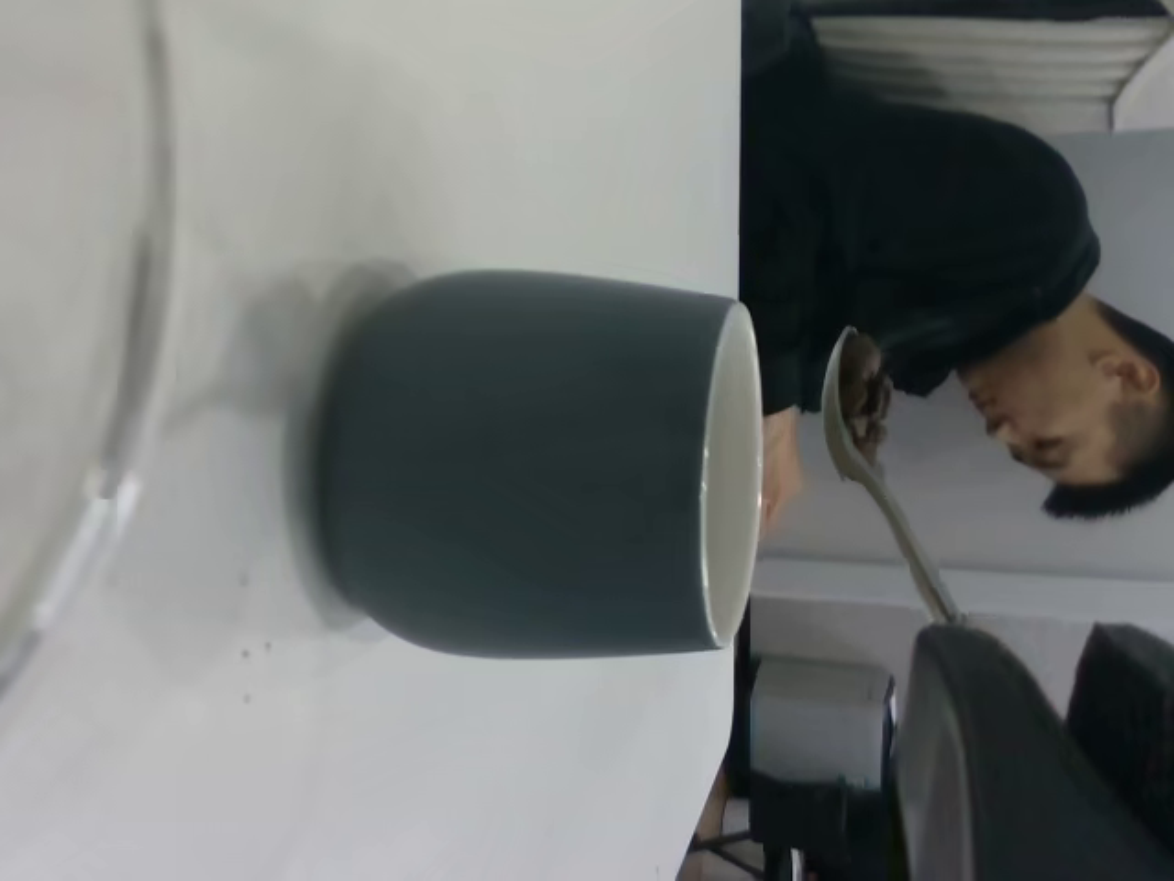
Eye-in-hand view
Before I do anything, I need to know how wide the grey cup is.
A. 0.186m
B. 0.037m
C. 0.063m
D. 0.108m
D
